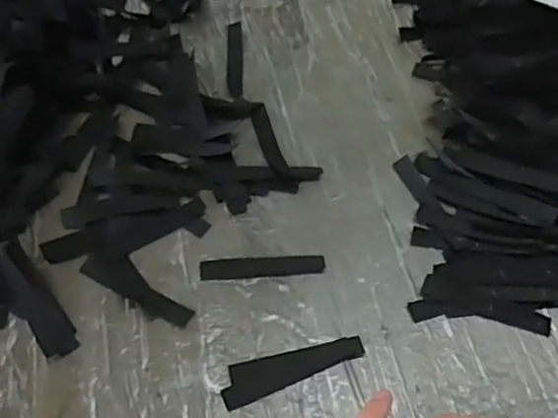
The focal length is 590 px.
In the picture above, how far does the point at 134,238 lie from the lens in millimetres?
453

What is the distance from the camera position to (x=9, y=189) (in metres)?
0.45

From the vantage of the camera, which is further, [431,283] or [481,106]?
[481,106]

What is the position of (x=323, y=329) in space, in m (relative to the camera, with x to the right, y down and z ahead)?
(0.031, 0.084, 0.414)

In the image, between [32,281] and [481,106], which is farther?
[481,106]

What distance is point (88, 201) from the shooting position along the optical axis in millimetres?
466

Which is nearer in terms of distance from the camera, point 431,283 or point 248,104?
point 431,283

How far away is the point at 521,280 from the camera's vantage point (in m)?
0.43

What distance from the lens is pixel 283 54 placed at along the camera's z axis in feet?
1.82

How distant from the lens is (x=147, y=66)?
545mm

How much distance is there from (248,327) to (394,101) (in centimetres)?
24.6

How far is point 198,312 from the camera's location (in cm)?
42.0

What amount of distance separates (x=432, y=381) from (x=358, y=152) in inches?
7.74

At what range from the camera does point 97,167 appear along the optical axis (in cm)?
48.3

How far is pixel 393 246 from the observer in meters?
0.45

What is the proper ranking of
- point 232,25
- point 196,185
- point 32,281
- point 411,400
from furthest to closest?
point 232,25, point 196,185, point 32,281, point 411,400

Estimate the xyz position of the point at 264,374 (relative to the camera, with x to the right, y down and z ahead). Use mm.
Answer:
(-10, 111, 398)

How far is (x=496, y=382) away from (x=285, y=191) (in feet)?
0.68

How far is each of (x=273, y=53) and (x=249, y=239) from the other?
0.20m

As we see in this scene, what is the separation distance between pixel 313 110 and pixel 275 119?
3.6 cm

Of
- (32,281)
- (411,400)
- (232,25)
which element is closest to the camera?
(411,400)

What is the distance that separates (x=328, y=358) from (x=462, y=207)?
0.16 m

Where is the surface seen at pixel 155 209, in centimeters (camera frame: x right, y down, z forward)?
(-9.7, 0.0, 46.5)
